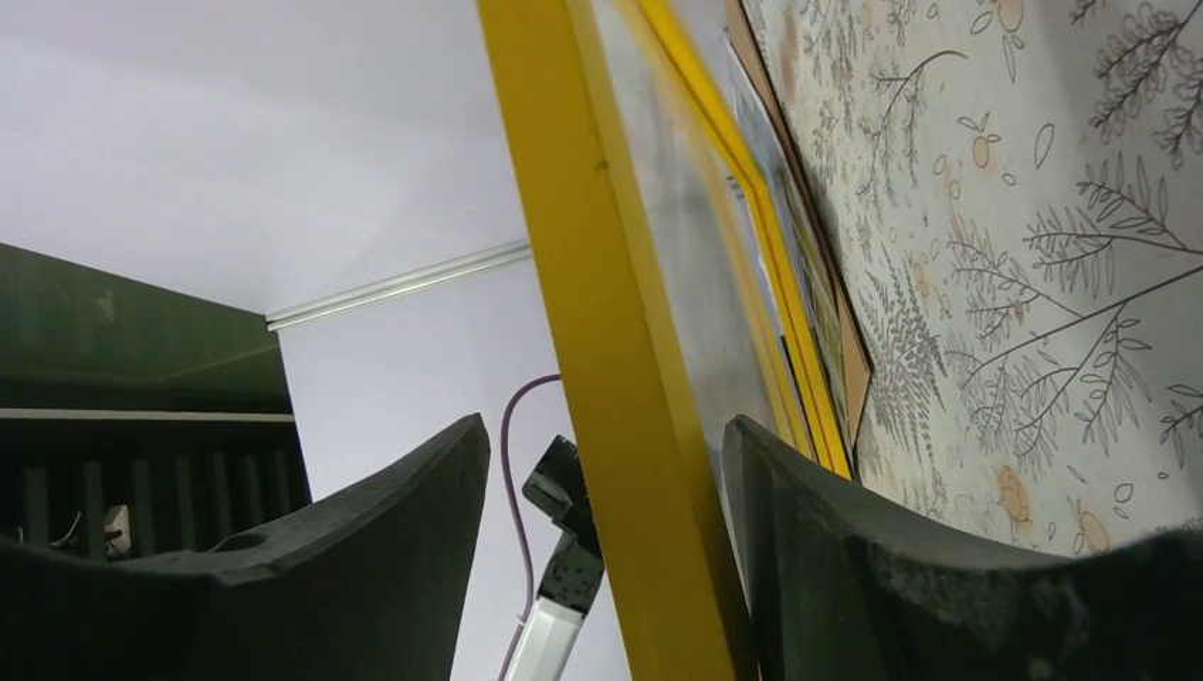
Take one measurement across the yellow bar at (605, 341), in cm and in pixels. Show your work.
Actual size ~ 2.1 cm
Opposite edges: (557, 353), (672, 326)
Size in pixels = sqrt((672 - 557)**2 + (353 - 326)**2) = 118 px
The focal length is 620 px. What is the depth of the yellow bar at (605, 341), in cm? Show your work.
Depth = focal length * actual size / size in pixels = 620 * 2.1 / 118 = 11.0 cm
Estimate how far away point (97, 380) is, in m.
1.84
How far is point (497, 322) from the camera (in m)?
1.11
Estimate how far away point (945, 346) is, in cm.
21.7
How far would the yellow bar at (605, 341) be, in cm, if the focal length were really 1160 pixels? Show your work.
Depth = focal length * actual size / size in pixels = 1160 * 2.1 / 118 = 20.6 cm
